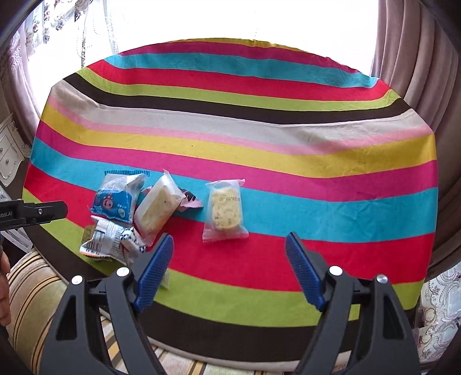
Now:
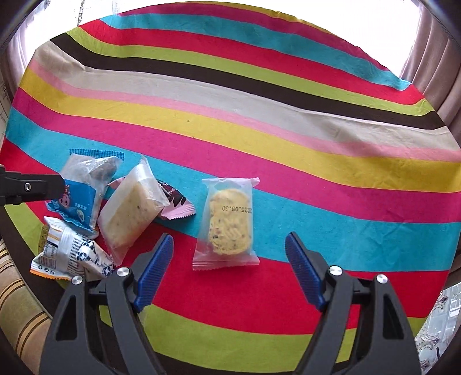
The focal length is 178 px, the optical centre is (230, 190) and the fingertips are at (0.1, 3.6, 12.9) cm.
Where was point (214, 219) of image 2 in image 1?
[215, 207]
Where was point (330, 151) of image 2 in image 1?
[303, 154]
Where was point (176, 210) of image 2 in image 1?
[190, 203]
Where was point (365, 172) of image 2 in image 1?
[334, 164]
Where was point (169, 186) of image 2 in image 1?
[184, 189]
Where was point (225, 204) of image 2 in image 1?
[222, 197]
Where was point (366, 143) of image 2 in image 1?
[333, 142]
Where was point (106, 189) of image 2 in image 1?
[138, 196]
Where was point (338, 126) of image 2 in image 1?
[309, 133]
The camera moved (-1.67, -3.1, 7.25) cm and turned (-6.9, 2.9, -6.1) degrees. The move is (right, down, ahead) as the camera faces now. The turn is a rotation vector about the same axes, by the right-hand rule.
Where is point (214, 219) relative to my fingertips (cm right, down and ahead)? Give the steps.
In image 1: (215, 207)
Lens distortion: small
Without the rotation = (215, 207) rotated by (6.9, -2.9, 6.1) degrees = (205, 183)
Parallax in y = 183 - 219 = -36 px
Pixels from centre = 183 - 190 = -7 px
Depth = (focal length × move down - pixels from centre × move ahead) / parallax = (178 × (-3.1) - (-7) × 7.25) / (-36) = (-551.8 - (-50.75)) / (-36) = -501.05 / (-36) = 13.9 cm
Right of the camera = (x - centre x) × depth / focal length = (214 - 230) × 13.9 / 178 = -1.2 cm
Down from the camera = (y - centre y) × depth / focal length = (219 - 190) × 13.9 / 178 = 2.3 cm
Offset = (right, down, depth) - fingertips = (-1.2, 2.3, 13.9) - (0.1, 3.6, 12.9) = (-1.3, -1.3, 1.0) cm
Between the fingers? maybe
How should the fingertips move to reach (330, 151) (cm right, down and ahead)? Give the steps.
In image 1: (303, 154)
Lens distortion: too large to triangulate
Depth ≈ 21.6 cm
Right of the camera ≈ 14.1 cm
Down from the camera ≈ -5.3 cm
Offset = (right, down, depth) - fingertips = (14.1, -5.3, 21.6) - (0.1, 3.6, 12.9) = (14.0, -8.9, 8.7) cm
Between the fingers? no
